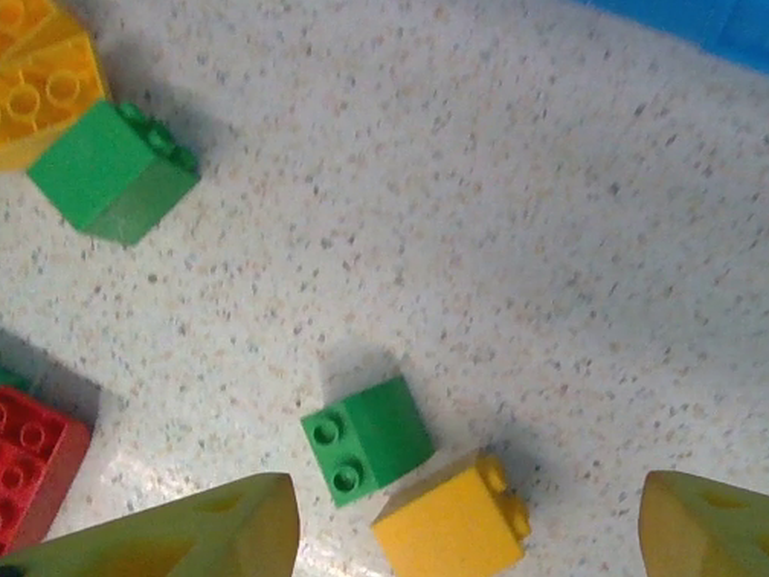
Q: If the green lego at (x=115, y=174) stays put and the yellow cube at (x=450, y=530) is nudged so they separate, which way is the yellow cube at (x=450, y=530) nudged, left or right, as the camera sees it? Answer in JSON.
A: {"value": "right"}
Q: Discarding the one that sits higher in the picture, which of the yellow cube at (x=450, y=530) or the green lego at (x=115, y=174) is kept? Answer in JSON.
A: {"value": "the yellow cube"}
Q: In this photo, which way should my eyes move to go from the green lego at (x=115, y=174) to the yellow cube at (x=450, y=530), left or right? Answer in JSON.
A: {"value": "right"}
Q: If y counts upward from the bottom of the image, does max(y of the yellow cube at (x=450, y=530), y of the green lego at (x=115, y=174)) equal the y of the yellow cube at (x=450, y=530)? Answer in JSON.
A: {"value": "no"}
